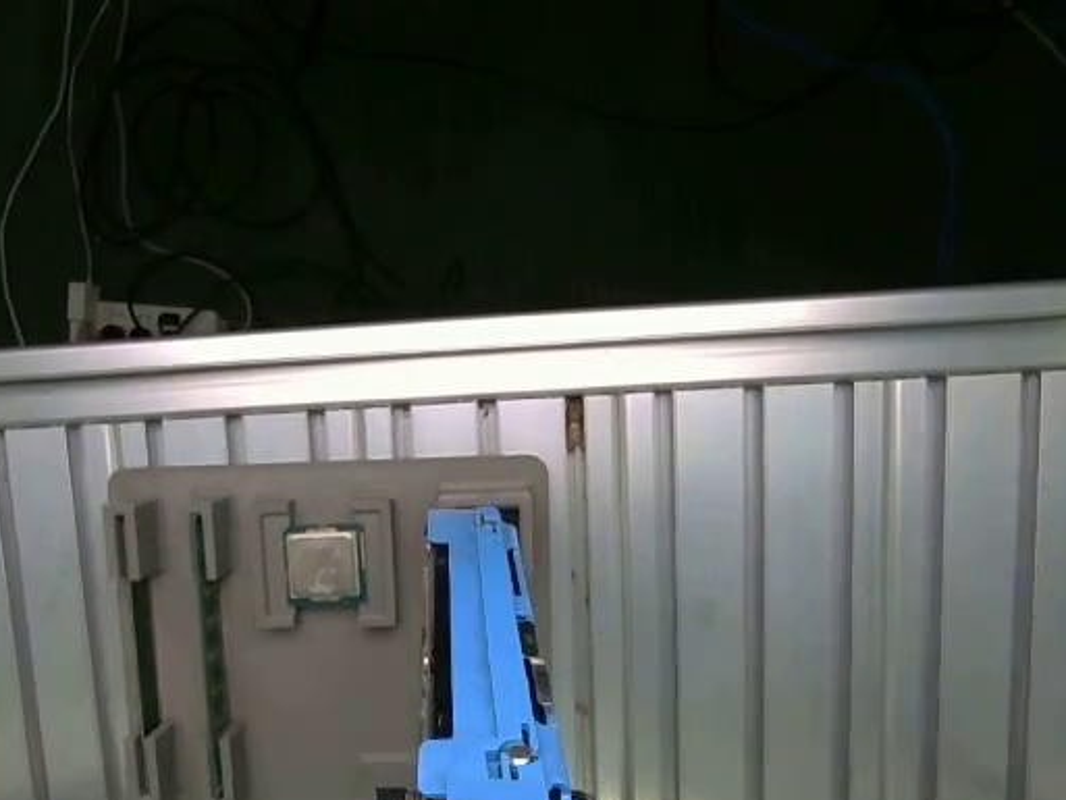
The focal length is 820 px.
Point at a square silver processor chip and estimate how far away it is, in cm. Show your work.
Position in the image: (325, 560)
Opposite edges: (323, 526), (326, 603)
Apparent span = √((326 - 323)² + (603 - 526)²) = 77 px
Actual span ≈ 3.6 cm
Depth = focal length × actual span / apparent span = 820 × 3.6 / 77 = 38.3 cm
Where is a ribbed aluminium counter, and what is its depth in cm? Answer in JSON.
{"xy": [813, 622], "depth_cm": 38.0}
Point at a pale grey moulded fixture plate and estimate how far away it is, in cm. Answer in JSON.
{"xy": [188, 707], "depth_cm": 40.0}
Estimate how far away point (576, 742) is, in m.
0.397
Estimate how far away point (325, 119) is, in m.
1.169
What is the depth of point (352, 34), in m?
1.149
